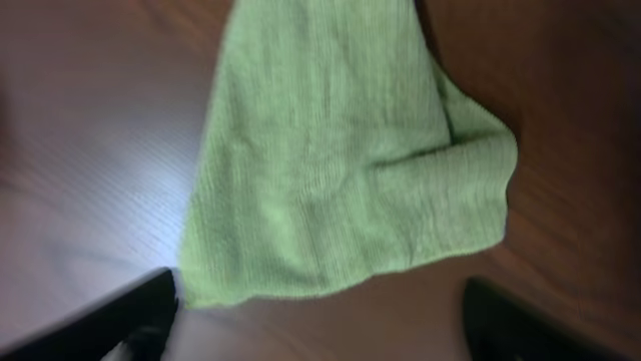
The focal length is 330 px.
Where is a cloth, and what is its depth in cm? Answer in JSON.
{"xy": [359, 160], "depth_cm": 26.6}
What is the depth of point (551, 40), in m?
0.251
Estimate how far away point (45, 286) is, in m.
0.293
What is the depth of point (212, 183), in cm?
27.4
